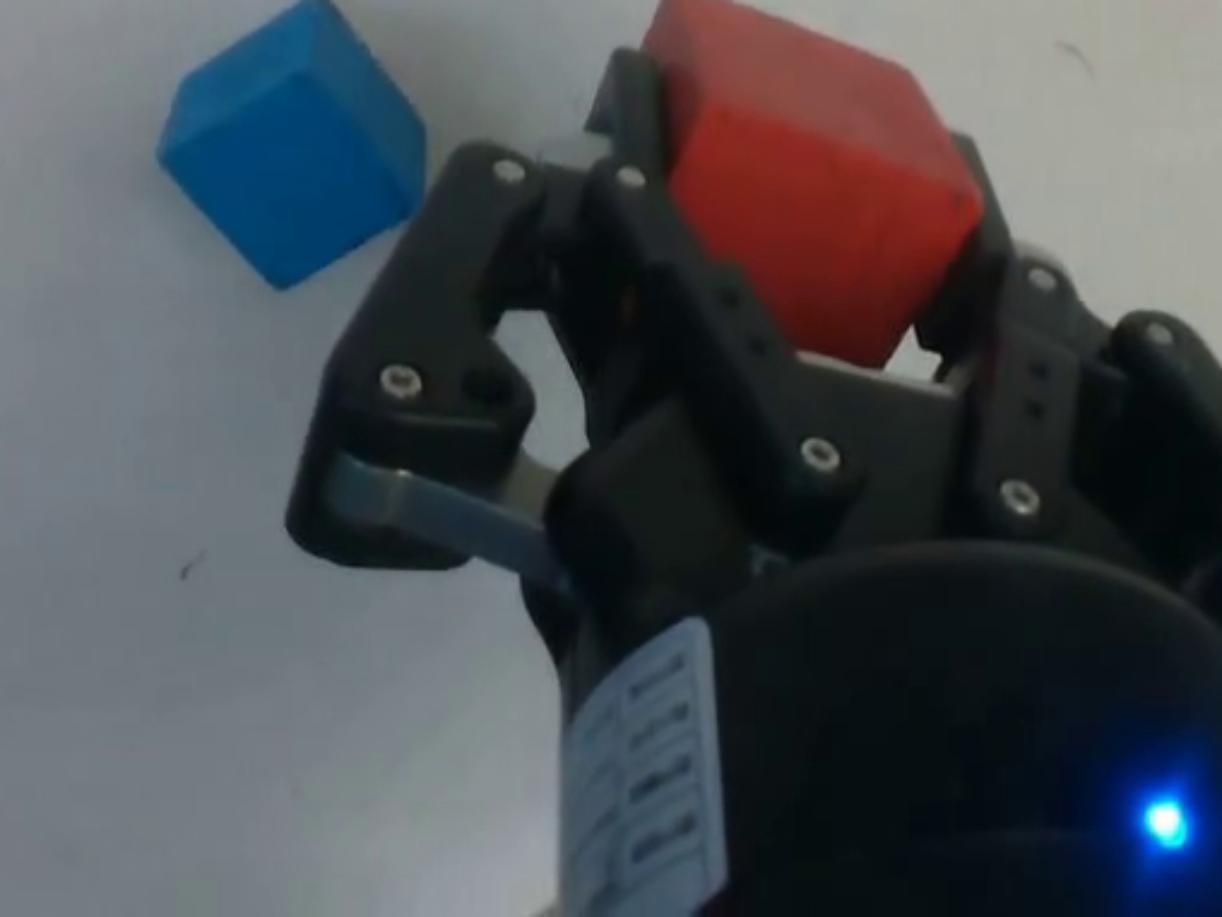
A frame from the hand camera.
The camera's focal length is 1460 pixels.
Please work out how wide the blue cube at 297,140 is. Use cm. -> approx. 6.4 centimeters
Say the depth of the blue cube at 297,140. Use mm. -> approx. 373 millimeters
